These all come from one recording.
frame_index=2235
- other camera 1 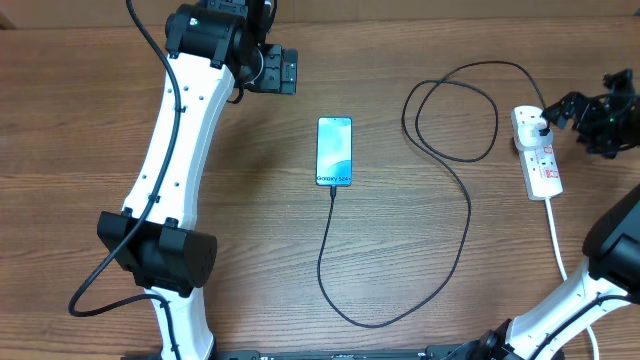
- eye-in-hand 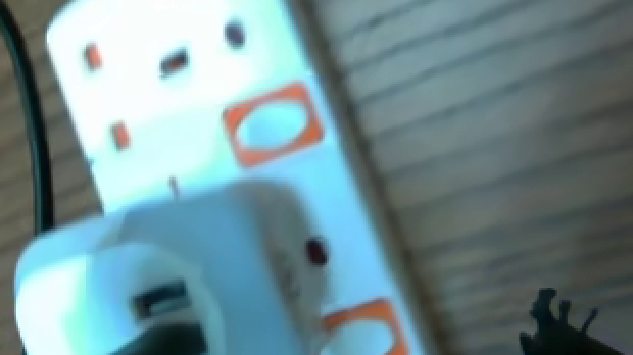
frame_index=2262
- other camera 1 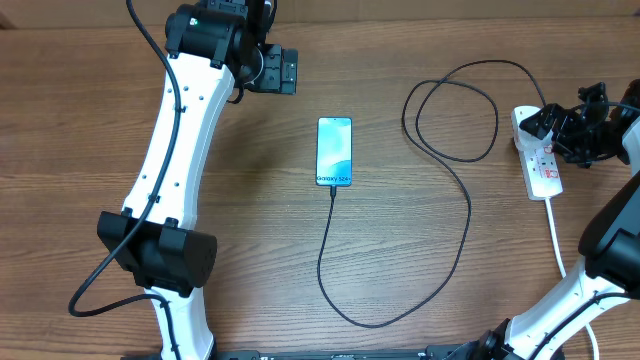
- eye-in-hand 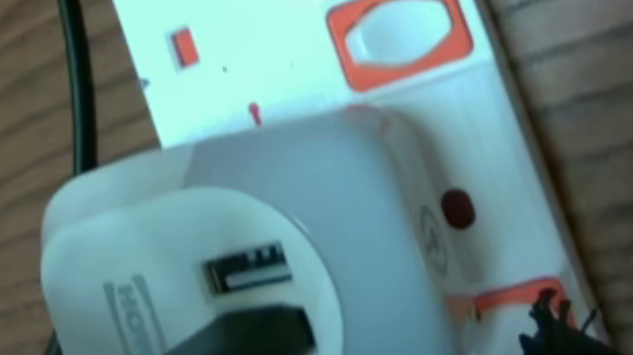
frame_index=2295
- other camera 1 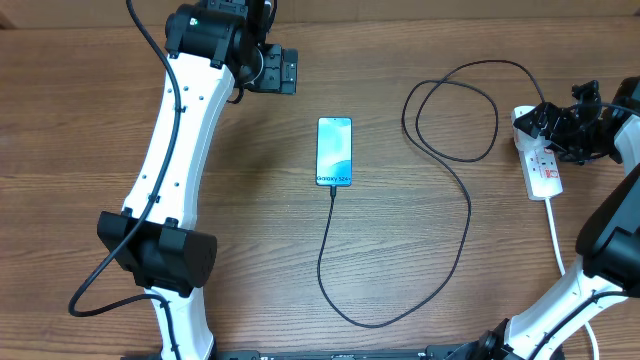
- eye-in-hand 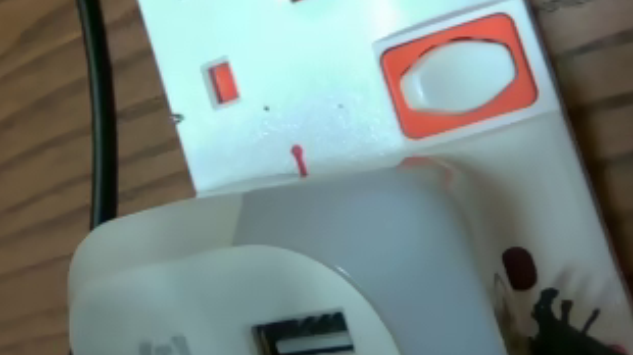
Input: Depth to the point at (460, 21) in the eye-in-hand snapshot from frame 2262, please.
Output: 114 mm
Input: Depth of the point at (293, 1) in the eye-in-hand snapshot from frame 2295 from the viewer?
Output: 114 mm
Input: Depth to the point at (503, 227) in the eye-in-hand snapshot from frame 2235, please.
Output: 172 mm
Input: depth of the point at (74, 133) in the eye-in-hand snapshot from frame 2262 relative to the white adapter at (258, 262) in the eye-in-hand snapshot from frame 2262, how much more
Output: 77 mm
